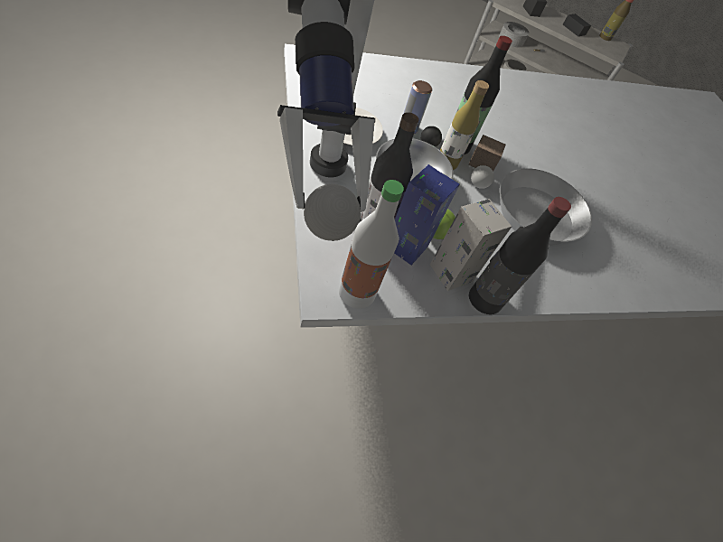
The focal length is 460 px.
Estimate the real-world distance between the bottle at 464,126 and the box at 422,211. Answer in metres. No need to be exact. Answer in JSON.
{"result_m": 0.34}

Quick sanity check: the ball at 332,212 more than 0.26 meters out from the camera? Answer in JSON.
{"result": true}

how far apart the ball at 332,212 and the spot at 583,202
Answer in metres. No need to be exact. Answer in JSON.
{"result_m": 0.89}

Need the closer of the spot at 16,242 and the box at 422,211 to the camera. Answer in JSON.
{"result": "box at 422,211"}

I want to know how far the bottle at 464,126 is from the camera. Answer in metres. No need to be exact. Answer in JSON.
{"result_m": 1.08}

